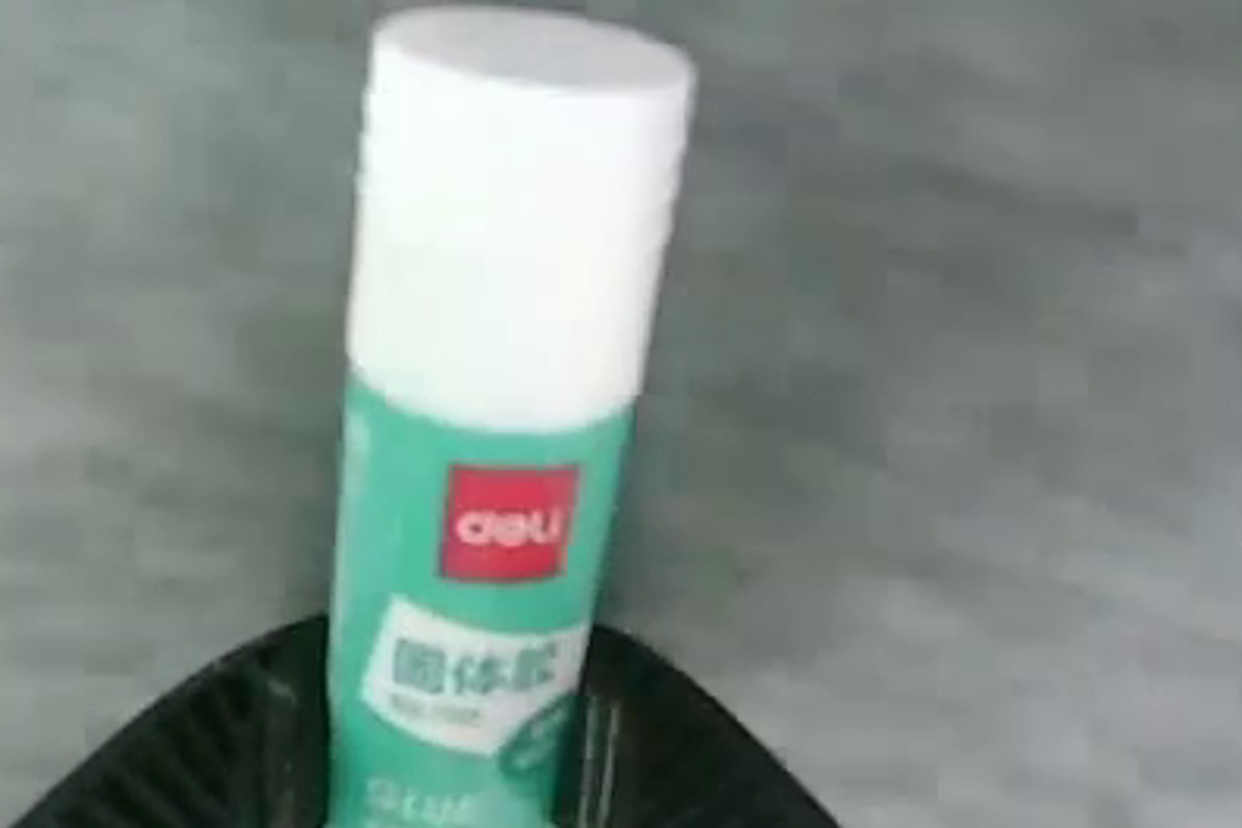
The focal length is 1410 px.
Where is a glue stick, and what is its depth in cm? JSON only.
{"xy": [525, 133], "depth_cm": 8.3}
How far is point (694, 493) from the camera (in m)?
0.113
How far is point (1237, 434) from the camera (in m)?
0.106
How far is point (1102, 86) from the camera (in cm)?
9.5
